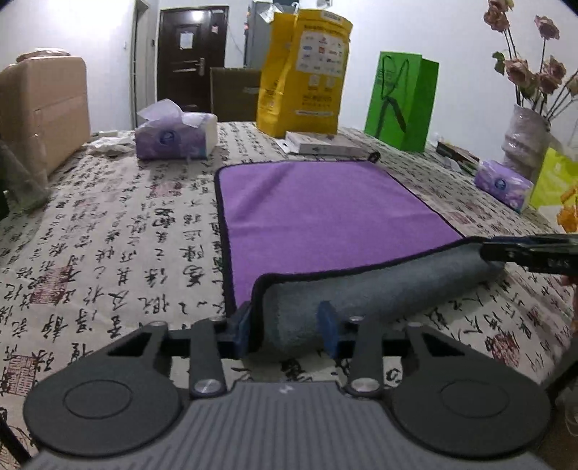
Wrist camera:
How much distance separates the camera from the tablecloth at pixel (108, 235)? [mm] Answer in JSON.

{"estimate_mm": 235}

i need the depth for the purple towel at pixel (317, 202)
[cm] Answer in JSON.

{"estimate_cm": 32.0}

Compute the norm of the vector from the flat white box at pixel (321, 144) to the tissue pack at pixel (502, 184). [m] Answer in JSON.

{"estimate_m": 0.404}

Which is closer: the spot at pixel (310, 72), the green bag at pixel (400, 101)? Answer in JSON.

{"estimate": "spot at pixel (310, 72)"}

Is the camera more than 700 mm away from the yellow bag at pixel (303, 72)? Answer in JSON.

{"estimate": false}

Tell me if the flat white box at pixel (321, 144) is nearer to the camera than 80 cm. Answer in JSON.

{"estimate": true}

